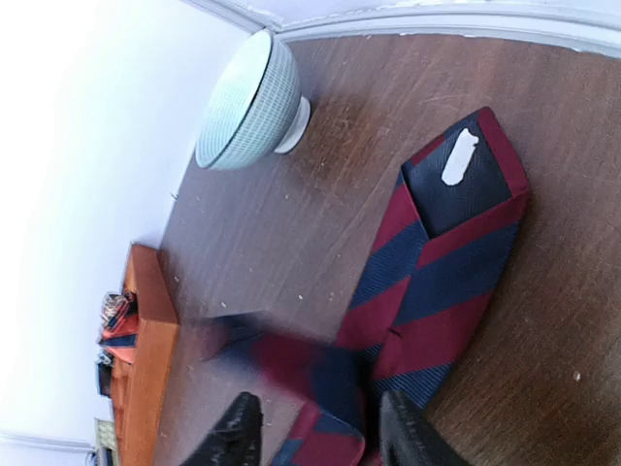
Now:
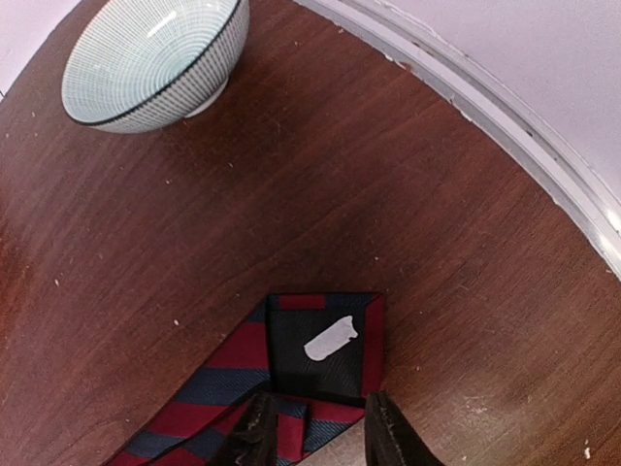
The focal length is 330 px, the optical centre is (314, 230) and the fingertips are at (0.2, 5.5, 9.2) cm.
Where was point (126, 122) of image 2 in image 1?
[232, 152]
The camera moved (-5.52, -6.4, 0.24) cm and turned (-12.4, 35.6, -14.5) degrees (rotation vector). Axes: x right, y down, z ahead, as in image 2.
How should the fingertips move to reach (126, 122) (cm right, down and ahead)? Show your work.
Match in image 1: (232, 152)
Lens distortion: large, but it mostly cancels out here
Corrected for the turn = (232, 152) rotated by (12.4, -35.6, 14.5) degrees = (-45, -60)
Parallax in y = -60 - 122 = -182 px
Pixels from centre = -60 - 230 = -290 px
Depth = (focal length * move down - pixels from centre * move ahead) / parallax = (330 * (-6.4) - (-290) * 0.24) / (-182) = (-2112 - (-69.6)) / (-182) = -2042.4 / (-182) = 11.2 cm
Right of the camera: about -7.5 cm
Down from the camera: about -4.3 cm
Offset = (right, down, depth) - fingertips = (-7.5, -4.3, 11.2) - (0.2, 5.5, 9.2) = (-7.7, -9.8, 2.0) cm
Would closing now pinch that exact spot? no
